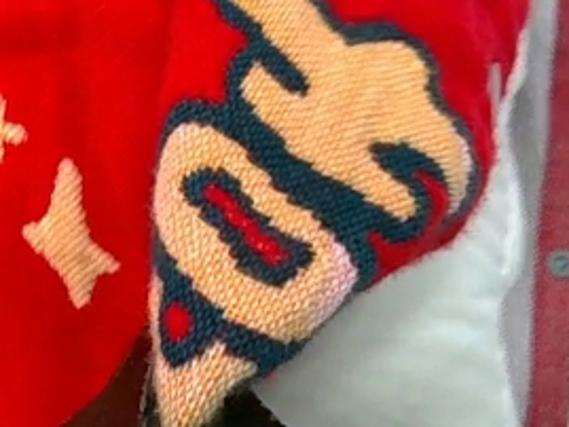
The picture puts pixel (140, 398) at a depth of 106 mm.
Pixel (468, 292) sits 186 mm from the camera.
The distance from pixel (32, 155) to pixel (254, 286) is 58 mm.
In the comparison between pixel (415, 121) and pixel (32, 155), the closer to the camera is pixel (415, 121).
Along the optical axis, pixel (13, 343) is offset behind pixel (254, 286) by 36 mm.
